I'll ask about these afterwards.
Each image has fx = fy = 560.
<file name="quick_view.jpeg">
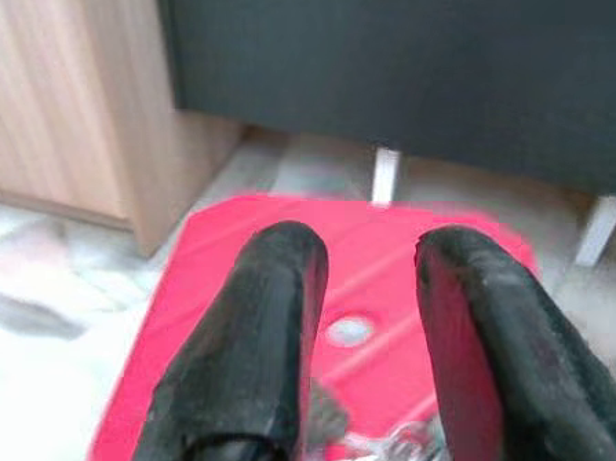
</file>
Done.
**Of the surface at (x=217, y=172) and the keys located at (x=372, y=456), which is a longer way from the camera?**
From the camera's viewpoint, the farther of the surface at (x=217, y=172) and the keys located at (x=372, y=456) is the surface at (x=217, y=172).

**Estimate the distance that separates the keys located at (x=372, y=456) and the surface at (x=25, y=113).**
The estimated distance from the surface at (x=25, y=113) to the keys located at (x=372, y=456) is 81.9 centimeters.

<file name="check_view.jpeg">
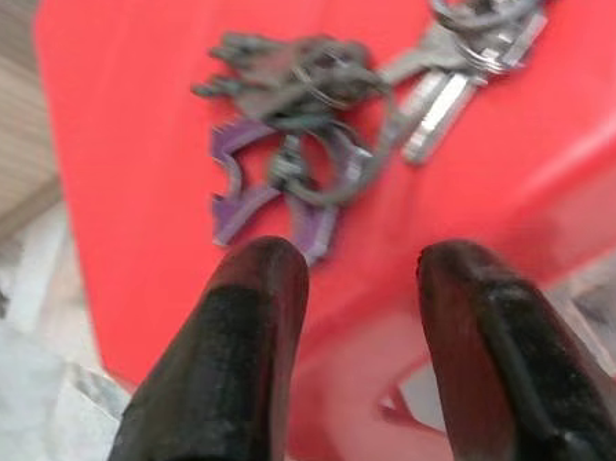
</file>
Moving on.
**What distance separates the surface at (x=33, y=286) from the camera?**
The estimated depth of the surface at (x=33, y=286) from the camera is 103.0 centimeters.

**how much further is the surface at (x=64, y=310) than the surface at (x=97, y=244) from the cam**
The camera's distance to the surface at (x=64, y=310) is greater than its distance to the surface at (x=97, y=244) by 73.6 centimeters.

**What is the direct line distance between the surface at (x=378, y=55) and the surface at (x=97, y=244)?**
The vector from the surface at (x=378, y=55) to the surface at (x=97, y=244) has a length of 13.4 centimeters.

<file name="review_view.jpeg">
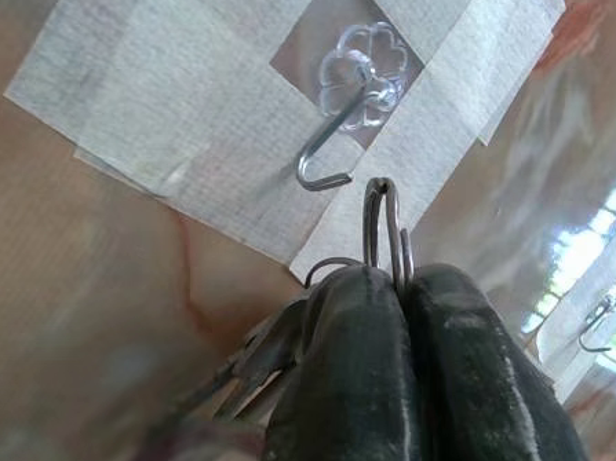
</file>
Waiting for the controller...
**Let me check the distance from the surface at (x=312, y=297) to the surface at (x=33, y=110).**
The Euclidean distance from the surface at (x=312, y=297) to the surface at (x=33, y=110) measures 5.5 centimeters.

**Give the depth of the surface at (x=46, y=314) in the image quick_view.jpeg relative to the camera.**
The camera is separated from the surface at (x=46, y=314) in the image quick_view.jpeg by 92.5 centimeters.

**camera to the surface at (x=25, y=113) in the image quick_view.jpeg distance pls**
The surface at (x=25, y=113) in the image quick_view.jpeg appears at a camera distance of 88.1 centimeters.

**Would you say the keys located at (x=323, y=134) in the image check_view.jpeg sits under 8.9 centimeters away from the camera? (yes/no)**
No.

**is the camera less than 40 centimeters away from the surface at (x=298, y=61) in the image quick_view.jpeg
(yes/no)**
No.

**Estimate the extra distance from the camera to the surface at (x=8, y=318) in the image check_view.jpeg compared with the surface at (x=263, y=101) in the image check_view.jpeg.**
Along the viewing axis, the surface at (x=8, y=318) in the image check_view.jpeg lies beyond the surface at (x=263, y=101) in the image check_view.jpeg by 89.1 centimeters.

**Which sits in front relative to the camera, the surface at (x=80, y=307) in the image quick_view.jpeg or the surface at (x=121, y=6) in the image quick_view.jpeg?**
Between the surface at (x=121, y=6) in the image quick_view.jpeg and the surface at (x=80, y=307) in the image quick_view.jpeg, the nearer to the camera turns out to be the surface at (x=121, y=6) in the image quick_view.jpeg.

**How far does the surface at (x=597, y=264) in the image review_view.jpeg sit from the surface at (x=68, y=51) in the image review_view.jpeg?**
The actual distance between the surface at (x=68, y=51) in the image review_view.jpeg and the surface at (x=597, y=264) in the image review_view.jpeg is close to 22.3 centimeters.

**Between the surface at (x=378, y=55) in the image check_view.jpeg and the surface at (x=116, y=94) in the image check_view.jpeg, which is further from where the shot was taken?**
Comparing the surface at (x=378, y=55) in the image check_view.jpeg and the surface at (x=116, y=94) in the image check_view.jpeg, the more distant object is the surface at (x=116, y=94) in the image check_view.jpeg.

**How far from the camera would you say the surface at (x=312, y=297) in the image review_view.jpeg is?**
As far as I can tell, the surface at (x=312, y=297) in the image review_view.jpeg is 10.6 centimeters from the camera.

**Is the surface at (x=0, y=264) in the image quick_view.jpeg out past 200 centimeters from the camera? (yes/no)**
No.

